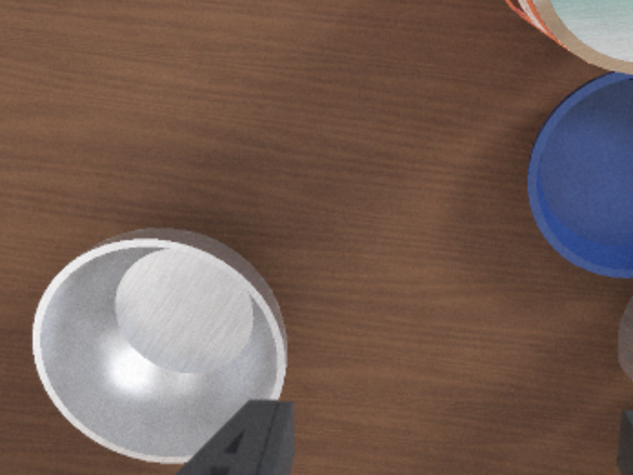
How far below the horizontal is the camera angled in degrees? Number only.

68

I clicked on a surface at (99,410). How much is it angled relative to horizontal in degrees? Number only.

80

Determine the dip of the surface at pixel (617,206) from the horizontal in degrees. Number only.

0

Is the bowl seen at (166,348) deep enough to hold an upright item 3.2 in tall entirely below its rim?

no

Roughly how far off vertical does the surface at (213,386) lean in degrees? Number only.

40

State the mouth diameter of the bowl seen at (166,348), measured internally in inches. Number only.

4.0

